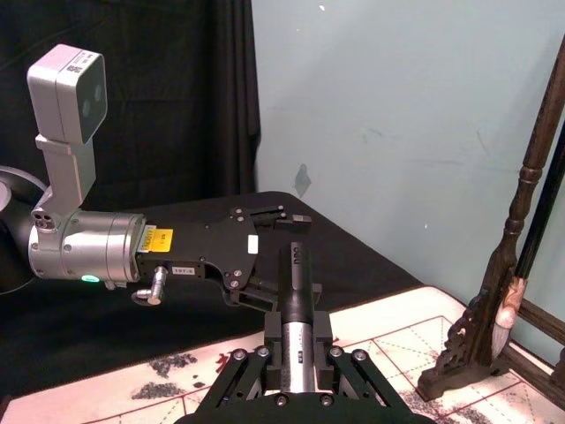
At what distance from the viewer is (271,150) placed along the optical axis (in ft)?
2.758

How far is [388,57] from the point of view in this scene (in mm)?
481

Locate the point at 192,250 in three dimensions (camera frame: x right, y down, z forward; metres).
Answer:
(-0.071, 0.031, 0.278)

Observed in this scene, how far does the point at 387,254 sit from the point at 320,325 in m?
0.413

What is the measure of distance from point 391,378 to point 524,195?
20.0 cm

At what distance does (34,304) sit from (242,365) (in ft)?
1.279

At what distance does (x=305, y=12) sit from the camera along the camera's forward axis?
2.083ft

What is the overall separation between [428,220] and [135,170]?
662 mm

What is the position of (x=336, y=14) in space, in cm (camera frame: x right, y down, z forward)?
(9.2, -32.1, 56.1)

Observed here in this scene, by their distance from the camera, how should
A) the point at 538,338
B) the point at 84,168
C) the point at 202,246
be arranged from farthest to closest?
the point at 538,338 → the point at 202,246 → the point at 84,168

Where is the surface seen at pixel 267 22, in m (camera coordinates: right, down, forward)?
(-0.027, -0.418, 0.761)

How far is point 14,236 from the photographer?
0.257 m

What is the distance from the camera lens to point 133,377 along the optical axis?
0.321m

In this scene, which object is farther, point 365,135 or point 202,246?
point 365,135

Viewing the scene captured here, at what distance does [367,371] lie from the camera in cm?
13.3

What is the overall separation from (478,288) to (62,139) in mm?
438

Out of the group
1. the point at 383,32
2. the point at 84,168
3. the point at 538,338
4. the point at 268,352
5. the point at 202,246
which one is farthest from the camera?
the point at 383,32

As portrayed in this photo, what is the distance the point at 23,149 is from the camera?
0.701m

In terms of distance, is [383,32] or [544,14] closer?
[544,14]

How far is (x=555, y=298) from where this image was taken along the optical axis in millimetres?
340

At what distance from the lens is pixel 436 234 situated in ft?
1.490

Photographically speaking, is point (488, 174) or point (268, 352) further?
point (488, 174)

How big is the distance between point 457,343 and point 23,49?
2.755 ft
